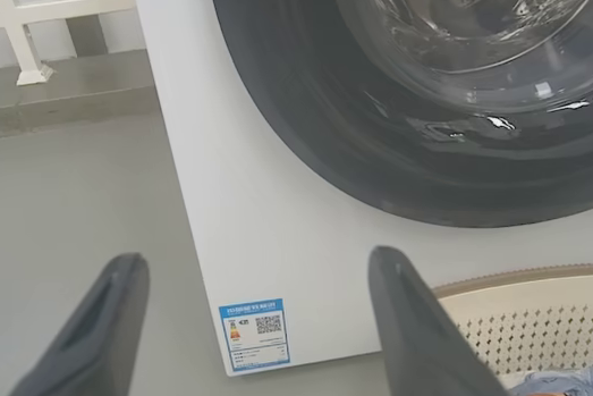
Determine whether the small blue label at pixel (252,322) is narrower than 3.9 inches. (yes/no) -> Yes.
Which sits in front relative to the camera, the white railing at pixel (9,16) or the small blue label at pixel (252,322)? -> small blue label
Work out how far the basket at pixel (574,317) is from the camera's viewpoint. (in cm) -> 56.9
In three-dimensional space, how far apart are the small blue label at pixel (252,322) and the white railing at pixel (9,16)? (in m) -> 0.857
